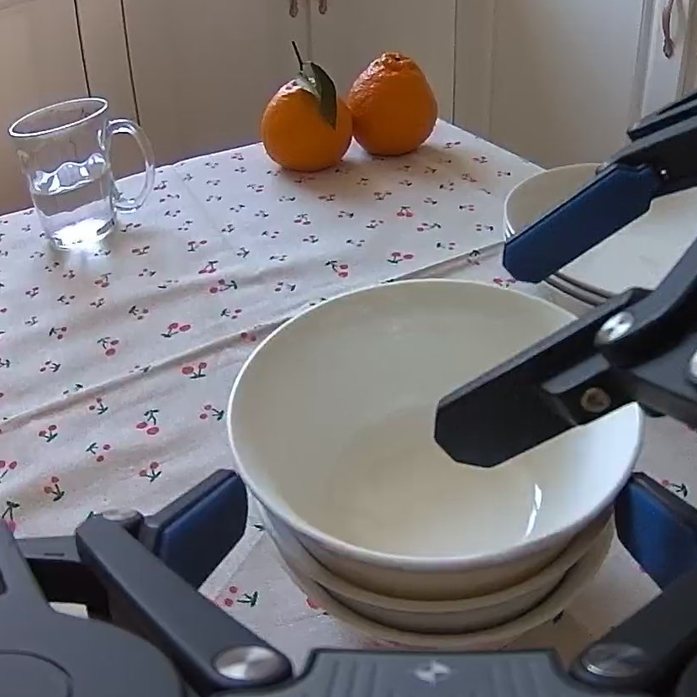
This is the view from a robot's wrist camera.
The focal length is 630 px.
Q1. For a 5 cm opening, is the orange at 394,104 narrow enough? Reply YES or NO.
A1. NO.

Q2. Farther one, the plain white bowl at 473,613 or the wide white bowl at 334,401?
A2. wide white bowl

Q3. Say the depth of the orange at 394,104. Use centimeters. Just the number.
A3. 51.8

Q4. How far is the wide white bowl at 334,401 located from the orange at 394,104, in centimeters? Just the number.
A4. 39.4

